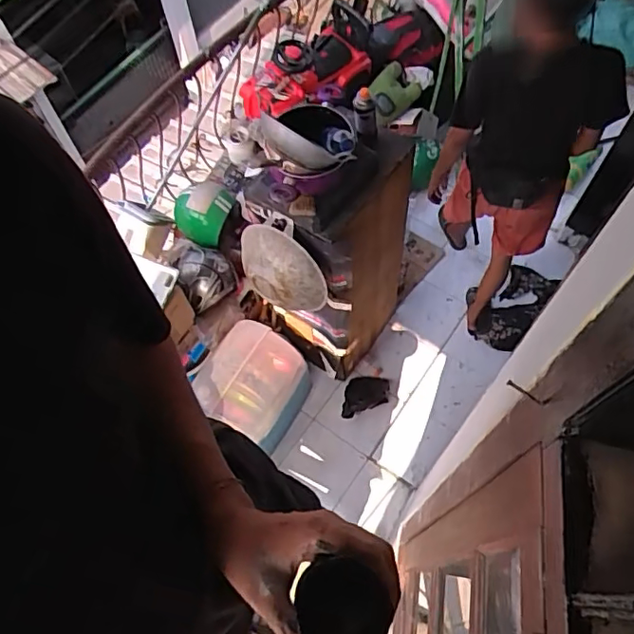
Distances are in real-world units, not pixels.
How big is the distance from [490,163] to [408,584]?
1.46 m

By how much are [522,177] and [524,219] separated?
0.641 feet

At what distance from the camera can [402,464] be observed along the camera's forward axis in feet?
8.23

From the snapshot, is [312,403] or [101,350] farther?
[312,403]

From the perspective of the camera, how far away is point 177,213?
227.7 centimetres

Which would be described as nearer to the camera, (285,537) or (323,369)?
(285,537)

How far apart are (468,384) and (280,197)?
1.54 meters

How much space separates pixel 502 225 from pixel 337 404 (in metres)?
1.06

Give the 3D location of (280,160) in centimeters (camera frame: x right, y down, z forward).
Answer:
(-9.5, -40.6, 145.6)

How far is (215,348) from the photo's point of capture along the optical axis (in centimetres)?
222.2

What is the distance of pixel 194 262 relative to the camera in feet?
7.18

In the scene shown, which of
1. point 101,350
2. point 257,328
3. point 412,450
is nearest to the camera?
point 101,350

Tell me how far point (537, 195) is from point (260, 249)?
102.9 cm

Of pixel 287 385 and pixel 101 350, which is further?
pixel 287 385

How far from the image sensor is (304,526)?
0.40 metres

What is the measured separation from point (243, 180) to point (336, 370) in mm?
959

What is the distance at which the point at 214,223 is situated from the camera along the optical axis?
7.320 feet

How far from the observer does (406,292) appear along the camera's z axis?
9.257 ft

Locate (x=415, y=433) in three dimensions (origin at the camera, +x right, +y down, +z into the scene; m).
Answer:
(0.454, 0.538, 2.587)

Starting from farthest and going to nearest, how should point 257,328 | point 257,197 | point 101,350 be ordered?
1. point 257,328
2. point 257,197
3. point 101,350

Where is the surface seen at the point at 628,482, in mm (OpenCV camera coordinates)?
(201, 107, 361)

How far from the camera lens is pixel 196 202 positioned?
2297 mm

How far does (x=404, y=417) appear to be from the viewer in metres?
2.62
